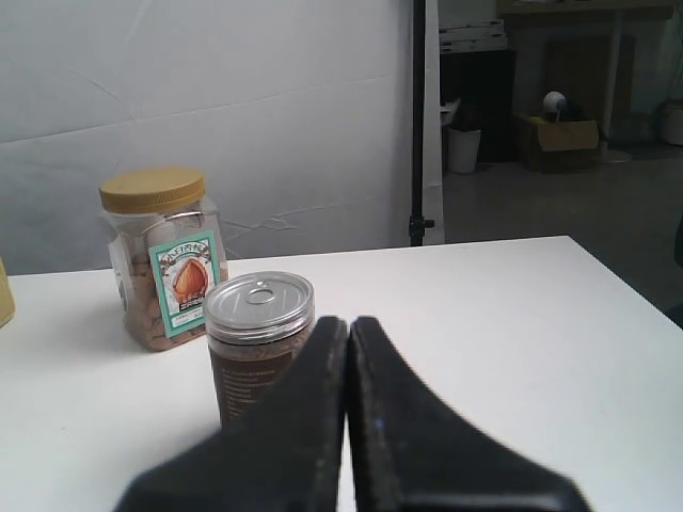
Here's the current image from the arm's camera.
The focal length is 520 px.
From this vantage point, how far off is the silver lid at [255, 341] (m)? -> Approx. 0.339 meters
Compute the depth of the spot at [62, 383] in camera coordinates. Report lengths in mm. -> Approx. 492 millimeters
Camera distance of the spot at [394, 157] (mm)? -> Approx. 991 millimeters
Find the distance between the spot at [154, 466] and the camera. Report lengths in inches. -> Approx. 15.6 inches
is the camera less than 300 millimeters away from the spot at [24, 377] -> No
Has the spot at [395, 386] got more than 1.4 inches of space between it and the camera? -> Yes
